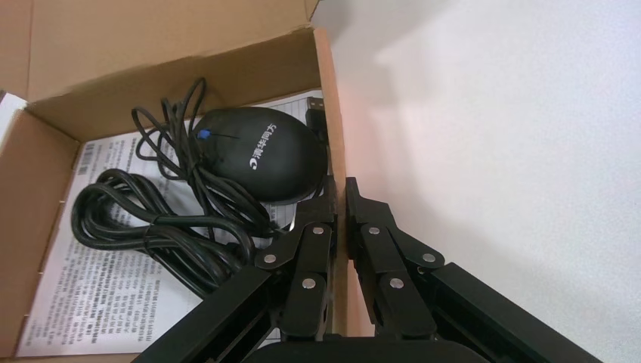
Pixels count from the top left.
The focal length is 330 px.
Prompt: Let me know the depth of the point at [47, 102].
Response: 22.9cm or so.

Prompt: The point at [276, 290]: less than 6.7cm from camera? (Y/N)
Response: N.

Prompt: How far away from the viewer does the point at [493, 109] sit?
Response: Close to 17.5cm.

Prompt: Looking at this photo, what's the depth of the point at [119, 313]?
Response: Estimated at 20.8cm.

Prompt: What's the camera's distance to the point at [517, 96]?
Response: 17.2cm, roughly.

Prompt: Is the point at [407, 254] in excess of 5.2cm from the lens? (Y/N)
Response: Y.

